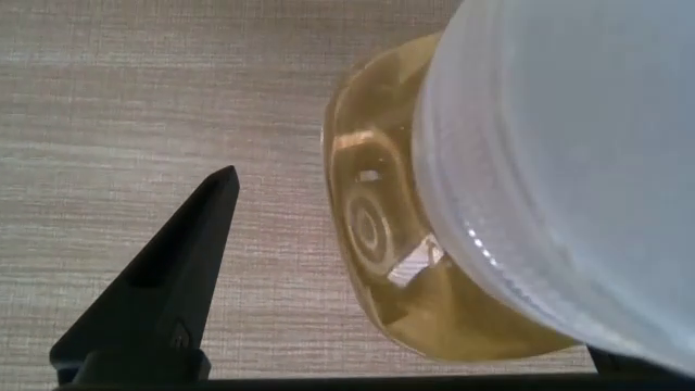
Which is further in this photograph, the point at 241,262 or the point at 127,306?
the point at 241,262

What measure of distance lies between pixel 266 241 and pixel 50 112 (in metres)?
0.145

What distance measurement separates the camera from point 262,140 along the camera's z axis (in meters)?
0.201

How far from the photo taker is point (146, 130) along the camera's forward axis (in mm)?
200

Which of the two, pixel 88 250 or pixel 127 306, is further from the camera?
pixel 88 250

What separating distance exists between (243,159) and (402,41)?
0.116 metres

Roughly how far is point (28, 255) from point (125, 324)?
0.580 feet

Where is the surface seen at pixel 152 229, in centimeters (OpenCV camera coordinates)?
(-10.6, 2.0, 19.2)

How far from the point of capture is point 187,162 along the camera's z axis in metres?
0.198

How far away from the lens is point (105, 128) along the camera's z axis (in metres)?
0.200

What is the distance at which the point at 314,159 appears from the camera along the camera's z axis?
20.0 cm

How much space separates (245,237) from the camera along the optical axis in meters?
0.193

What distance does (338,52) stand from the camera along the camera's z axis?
0.686ft

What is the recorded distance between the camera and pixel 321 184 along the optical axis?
198 millimetres

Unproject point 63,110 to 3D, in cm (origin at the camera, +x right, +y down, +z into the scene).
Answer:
(-16.2, -4.7, 20.1)

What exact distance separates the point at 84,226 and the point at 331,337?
0.483 ft

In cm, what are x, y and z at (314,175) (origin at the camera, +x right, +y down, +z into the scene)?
(-1.8, -1.0, 19.8)

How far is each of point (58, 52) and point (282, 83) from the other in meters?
0.133

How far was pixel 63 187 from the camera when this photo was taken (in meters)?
0.195

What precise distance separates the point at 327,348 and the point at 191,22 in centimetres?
20.2
